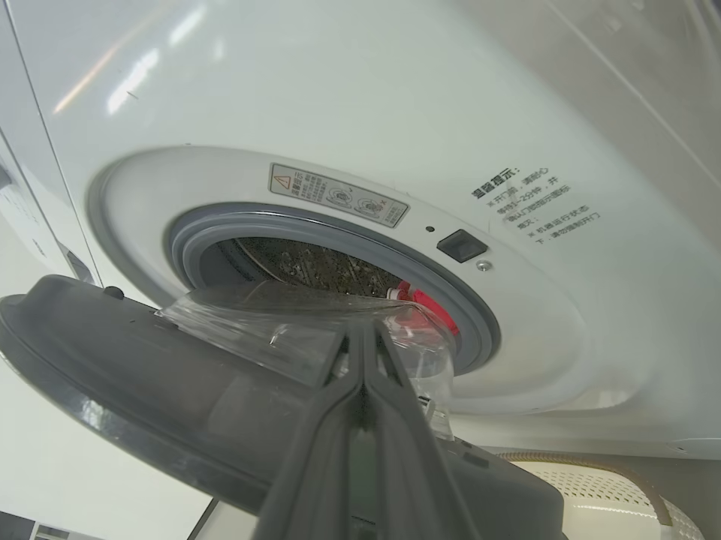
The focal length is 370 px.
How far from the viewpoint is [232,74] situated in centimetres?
13.6

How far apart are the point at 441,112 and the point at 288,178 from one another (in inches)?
4.10

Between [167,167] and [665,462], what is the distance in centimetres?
60.3

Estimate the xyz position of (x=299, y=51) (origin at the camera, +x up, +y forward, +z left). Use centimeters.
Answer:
(7.3, 12.1, 2.0)

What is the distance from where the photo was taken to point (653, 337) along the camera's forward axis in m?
0.217

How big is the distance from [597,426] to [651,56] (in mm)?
384

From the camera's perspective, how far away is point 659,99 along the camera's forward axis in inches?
6.22

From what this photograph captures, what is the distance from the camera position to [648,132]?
14.1cm

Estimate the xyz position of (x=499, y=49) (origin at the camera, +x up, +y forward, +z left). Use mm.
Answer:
(66, 110, -42)

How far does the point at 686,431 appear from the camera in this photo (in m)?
0.340

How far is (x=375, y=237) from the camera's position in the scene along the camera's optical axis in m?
0.237

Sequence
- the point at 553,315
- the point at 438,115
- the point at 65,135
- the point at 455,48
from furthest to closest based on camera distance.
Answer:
the point at 553,315 > the point at 65,135 > the point at 438,115 > the point at 455,48

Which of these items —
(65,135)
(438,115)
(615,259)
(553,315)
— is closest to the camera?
(438,115)

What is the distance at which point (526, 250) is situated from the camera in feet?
0.585

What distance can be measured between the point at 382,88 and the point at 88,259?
40.9 centimetres

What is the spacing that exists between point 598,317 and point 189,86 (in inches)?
9.58

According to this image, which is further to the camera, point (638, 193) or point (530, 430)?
point (530, 430)

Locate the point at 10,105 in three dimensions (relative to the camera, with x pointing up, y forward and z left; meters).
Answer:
(0.094, 0.195, 0.199)

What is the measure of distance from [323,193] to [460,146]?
0.093 meters

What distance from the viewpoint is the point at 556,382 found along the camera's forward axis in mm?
353

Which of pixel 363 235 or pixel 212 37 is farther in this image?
pixel 363 235

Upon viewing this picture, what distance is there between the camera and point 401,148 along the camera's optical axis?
146mm

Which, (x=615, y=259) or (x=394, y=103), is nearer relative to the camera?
(x=394, y=103)
